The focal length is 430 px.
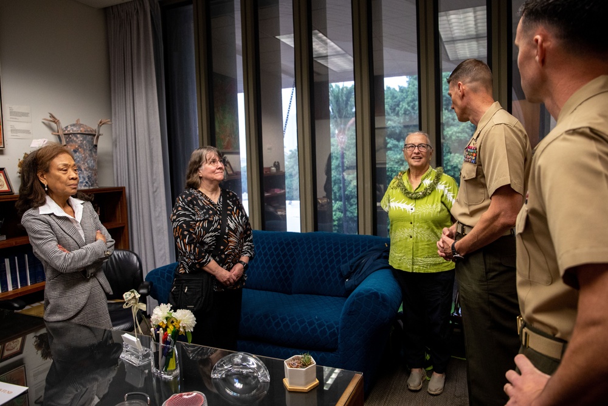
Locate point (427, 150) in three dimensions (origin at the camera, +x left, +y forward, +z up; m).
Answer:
(-0.82, 2.83, 0.35)

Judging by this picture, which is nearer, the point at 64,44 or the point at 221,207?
the point at 221,207

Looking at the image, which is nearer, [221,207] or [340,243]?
[221,207]

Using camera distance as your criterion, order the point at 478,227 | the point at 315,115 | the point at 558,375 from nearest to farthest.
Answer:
the point at 558,375 < the point at 478,227 < the point at 315,115

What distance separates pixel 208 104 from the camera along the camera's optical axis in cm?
429

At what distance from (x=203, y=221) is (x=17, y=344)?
3.35 feet

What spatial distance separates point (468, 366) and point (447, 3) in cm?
276

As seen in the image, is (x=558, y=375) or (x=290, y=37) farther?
(x=290, y=37)

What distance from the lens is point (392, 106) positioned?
359 centimetres

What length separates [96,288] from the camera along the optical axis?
2318 millimetres

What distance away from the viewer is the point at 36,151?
7.68ft

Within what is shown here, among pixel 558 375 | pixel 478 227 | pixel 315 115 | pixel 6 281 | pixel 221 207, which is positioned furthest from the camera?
pixel 315 115

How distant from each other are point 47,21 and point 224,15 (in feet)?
5.25

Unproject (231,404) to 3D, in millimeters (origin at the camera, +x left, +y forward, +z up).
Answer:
(246, 1446, -681)

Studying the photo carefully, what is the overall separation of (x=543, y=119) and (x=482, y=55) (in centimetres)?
66

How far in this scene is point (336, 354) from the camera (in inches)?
104

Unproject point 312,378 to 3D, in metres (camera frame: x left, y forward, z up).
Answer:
(-0.03, 1.55, -0.64)

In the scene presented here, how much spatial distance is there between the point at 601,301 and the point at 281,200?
3.53 meters

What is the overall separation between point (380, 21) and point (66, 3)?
2964 mm

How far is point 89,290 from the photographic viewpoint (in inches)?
89.6

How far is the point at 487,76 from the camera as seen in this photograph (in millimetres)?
1926

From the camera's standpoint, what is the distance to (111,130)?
14.9 feet

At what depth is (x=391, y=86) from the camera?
358 centimetres
